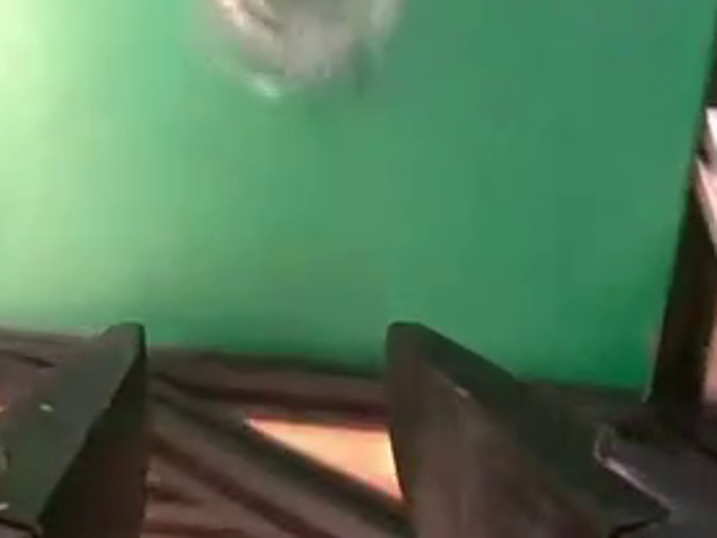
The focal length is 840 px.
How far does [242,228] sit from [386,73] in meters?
0.075

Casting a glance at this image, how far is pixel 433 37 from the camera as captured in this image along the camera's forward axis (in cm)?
30.2

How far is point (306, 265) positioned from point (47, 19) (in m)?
0.127

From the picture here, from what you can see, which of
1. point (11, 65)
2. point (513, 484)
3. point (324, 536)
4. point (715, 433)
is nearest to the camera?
point (513, 484)

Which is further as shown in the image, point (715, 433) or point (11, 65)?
point (715, 433)

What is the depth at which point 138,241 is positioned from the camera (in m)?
0.296

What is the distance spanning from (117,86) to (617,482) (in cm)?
24.8

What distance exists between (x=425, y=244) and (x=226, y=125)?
0.279 feet

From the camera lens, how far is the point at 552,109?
1.035ft

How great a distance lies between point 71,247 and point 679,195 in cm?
22.2

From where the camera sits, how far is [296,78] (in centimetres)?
29.5

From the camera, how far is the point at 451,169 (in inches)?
12.32

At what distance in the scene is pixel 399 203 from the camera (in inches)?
12.27

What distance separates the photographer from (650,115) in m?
0.323

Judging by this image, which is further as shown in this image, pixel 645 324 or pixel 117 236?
pixel 645 324

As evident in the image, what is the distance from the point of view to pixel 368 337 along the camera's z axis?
1.052ft

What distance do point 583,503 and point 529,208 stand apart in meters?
0.261

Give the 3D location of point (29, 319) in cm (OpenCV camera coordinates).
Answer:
(-12.1, 1.9, 29.4)

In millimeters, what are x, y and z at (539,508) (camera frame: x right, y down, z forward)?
(14, 19, 73)

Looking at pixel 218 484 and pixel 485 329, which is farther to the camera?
pixel 485 329

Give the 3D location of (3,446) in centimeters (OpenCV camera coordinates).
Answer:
(-3.0, 1.5, 6.7)

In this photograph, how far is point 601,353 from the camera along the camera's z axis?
0.340m

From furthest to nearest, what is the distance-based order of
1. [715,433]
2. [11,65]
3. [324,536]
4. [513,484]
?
[715,433] > [11,65] > [324,536] > [513,484]
